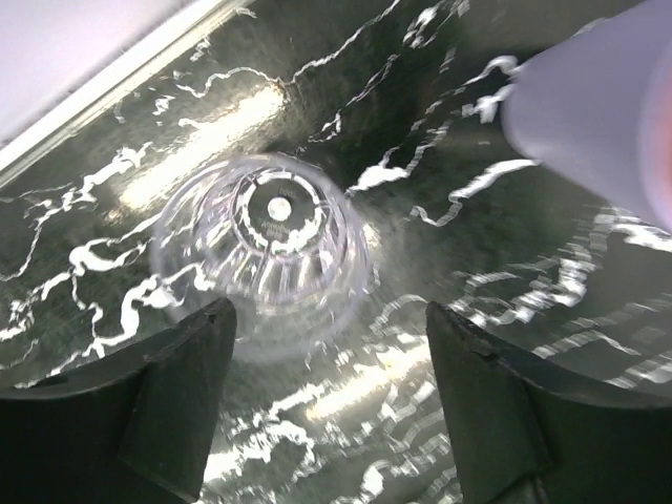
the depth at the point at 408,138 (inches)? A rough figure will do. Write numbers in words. Nine inches
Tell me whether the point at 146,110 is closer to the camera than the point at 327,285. Yes
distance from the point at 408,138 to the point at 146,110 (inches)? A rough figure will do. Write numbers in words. Six inches
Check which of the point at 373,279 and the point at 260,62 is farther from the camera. The point at 373,279
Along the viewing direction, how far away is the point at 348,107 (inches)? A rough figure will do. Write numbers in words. Nine inches
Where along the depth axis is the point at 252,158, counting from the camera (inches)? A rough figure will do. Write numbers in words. Nine inches
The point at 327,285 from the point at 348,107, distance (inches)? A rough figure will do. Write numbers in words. Four inches
